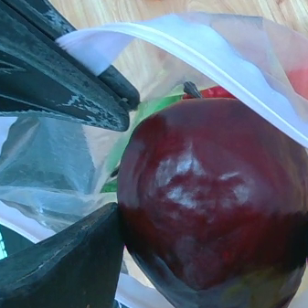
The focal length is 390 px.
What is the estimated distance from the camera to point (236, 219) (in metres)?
0.113

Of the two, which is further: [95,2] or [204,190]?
[95,2]

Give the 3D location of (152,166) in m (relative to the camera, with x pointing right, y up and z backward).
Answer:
(0.000, -0.004, -0.123)

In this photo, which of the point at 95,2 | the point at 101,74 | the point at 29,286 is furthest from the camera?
the point at 95,2

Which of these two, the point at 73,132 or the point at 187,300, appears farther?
the point at 73,132

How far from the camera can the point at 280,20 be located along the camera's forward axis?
1.349 ft

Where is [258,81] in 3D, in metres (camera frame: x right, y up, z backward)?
(0.031, 0.021, -0.111)

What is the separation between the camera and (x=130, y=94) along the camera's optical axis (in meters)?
0.138

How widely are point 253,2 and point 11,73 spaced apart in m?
0.359

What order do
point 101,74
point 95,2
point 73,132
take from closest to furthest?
1. point 101,74
2. point 73,132
3. point 95,2

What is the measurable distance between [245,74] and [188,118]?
2.3cm

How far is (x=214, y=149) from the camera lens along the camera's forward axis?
0.116 m

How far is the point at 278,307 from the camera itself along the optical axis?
0.129m

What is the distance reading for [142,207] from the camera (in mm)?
126

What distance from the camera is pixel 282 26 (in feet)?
1.273

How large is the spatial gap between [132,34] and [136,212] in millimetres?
54

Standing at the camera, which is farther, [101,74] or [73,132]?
[73,132]

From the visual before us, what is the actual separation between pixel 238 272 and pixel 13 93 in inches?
3.69

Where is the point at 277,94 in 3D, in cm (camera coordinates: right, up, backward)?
(3.7, 1.8, -11.3)

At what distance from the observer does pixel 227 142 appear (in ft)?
0.384

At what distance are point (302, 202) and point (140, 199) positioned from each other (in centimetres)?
5.2

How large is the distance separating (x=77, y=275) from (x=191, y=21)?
0.078 m

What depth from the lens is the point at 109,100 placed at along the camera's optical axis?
133 millimetres
